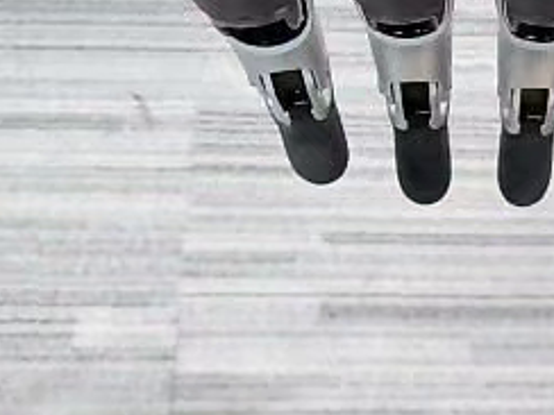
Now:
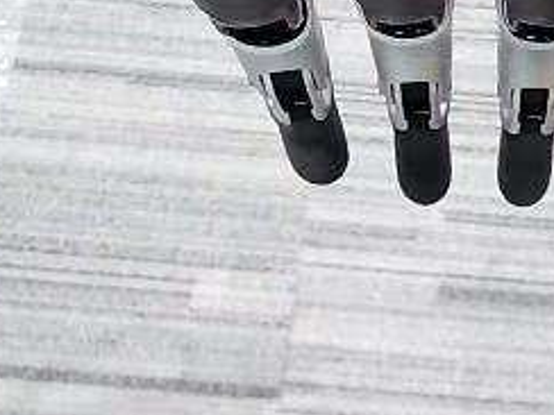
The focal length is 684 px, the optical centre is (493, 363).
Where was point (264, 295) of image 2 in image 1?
[147, 329]
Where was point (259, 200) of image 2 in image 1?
[136, 236]
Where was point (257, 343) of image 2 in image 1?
[144, 377]
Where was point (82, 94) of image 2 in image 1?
out of view
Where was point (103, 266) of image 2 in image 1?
out of view
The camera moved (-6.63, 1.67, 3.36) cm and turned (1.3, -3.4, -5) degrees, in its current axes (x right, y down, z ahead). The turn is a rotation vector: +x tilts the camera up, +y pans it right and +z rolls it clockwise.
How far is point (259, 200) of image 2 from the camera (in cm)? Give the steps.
Match in image 1: (136, 236)
Lens distortion: small
Without the rotation = (136, 236) rotated by (-1.3, 3.4, 5) degrees = (199, 227)
Parallax in x = 199 - 259 = -60 px
Pixels from centre = 199 - 493 = -294 px
Depth = (focal length · move right - pixels from centre · move ahead) / parallax = (684 · (-6.63) - (-294) · 3.36) / (-60) = (-4534.92 - (-987.84)) / (-60) = -3547.08 / (-60) = 59.1 cm
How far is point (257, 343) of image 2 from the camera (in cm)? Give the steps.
Match in image 1: (144, 377)
Lens distortion: small
Without the rotation = (144, 377) rotated by (-1.3, 3.4, 5) degrees = (193, 364)
Parallax in x = 193 - 257 = -64 px
Pixels from centre = 193 - 493 = -300 px
Depth = (focal length · move right - pixels from centre · move ahead) / parallax = (684 · (-6.63) - (-300) · 3.36) / (-64) = (-4534.92 - (-1008)) / (-64) = -3526.92 / (-64) = 55.1 cm
